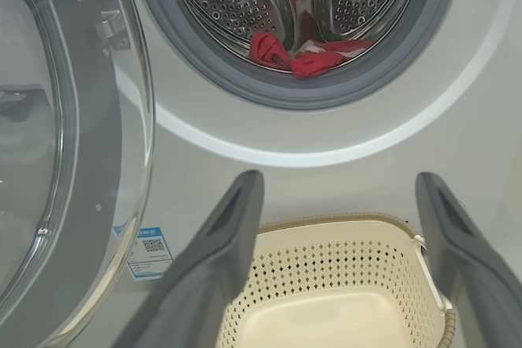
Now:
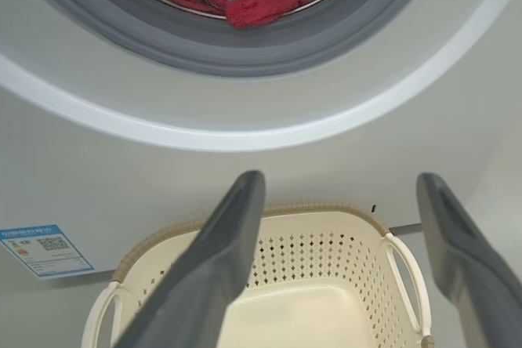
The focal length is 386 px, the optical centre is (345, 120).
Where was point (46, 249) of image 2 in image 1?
[147, 250]
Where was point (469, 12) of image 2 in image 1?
[467, 58]
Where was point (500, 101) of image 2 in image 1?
[503, 128]
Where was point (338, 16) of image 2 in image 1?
[372, 65]
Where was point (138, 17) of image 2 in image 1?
[237, 69]
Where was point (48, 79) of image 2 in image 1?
[175, 112]
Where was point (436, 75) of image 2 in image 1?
[448, 106]
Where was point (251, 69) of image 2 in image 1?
[311, 104]
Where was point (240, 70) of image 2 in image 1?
[302, 105]
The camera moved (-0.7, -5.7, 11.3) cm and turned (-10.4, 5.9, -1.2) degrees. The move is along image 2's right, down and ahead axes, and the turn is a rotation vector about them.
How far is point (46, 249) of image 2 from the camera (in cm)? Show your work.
In image 1: (147, 250)
Lens distortion: too large to triangulate
Depth ≈ 39.6 cm
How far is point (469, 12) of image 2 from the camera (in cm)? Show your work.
In image 1: (467, 58)
Lens distortion: small
Corrected for the turn = (467, 58) rotated by (10.4, -5.9, 1.2) degrees = (431, -12)
Shift in x = 431 - 469 = -38 px
Pixels from centre = 431 - 345 = 86 px
Depth = (focal length × move right - pixels from centre × move ahead) / shift = (386 × (-0.7) - 86 × 11.3) / (-38) = (-270.2 - 971.8) / (-38) = -1242 / (-38) = 32.7 cm
